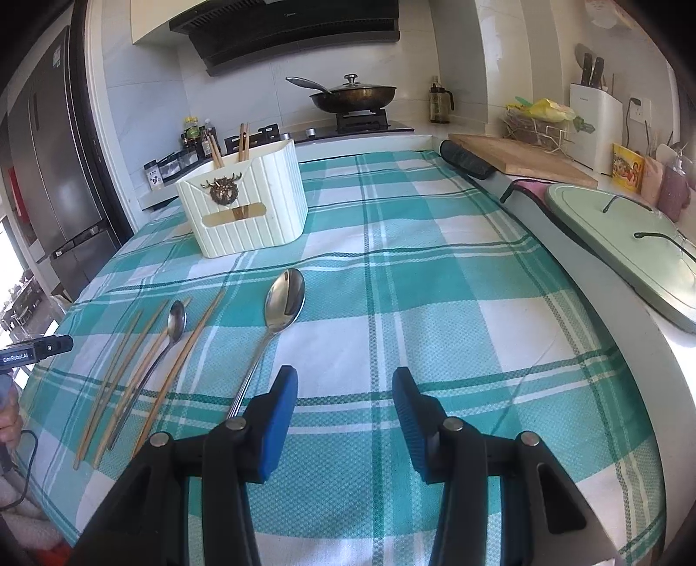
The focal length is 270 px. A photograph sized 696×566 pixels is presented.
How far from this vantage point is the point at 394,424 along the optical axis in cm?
15.5

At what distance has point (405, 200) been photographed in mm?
404

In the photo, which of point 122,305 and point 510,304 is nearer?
point 510,304

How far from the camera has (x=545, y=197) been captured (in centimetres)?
22.7

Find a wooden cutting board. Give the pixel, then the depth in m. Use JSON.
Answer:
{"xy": [518, 163], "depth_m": 0.301}

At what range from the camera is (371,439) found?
0.490 ft

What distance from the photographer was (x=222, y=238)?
33.4 centimetres

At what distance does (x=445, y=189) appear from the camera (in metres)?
0.426

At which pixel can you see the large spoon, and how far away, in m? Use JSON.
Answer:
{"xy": [285, 301], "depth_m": 0.236}

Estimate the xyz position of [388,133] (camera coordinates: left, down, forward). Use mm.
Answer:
(-134, -505, 685)

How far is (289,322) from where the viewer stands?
23.0cm

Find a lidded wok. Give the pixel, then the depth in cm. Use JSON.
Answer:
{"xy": [353, 96], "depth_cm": 68.9}

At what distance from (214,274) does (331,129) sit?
0.896 metres

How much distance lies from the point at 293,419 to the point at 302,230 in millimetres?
265

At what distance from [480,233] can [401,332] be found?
0.639ft

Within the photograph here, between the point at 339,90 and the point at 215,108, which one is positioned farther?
the point at 215,108

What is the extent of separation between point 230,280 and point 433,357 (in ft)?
0.790

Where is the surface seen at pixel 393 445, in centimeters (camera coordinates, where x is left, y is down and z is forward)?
(-3.0, 8.7, 14.4)

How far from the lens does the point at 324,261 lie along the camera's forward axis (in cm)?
29.2

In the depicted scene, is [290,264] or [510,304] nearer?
[510,304]
